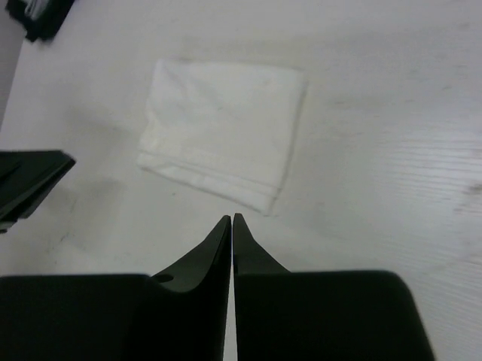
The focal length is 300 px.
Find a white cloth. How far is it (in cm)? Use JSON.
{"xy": [216, 137], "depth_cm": 30.4}
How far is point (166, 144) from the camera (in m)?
0.336
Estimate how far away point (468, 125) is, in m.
0.203
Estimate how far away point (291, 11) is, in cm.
28.2
